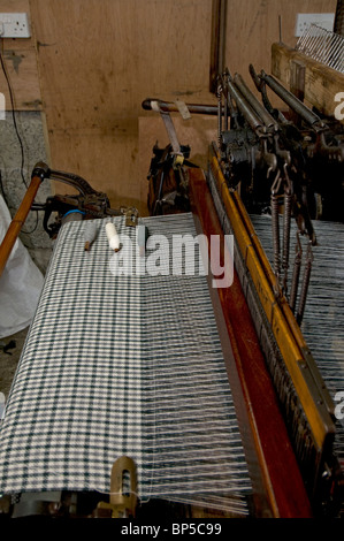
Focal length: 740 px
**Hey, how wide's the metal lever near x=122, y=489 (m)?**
0.04 m

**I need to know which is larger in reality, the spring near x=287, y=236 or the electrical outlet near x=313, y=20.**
The spring

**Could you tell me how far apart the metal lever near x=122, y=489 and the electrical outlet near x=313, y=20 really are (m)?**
2.14 m

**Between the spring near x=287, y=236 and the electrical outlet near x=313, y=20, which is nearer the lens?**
The spring

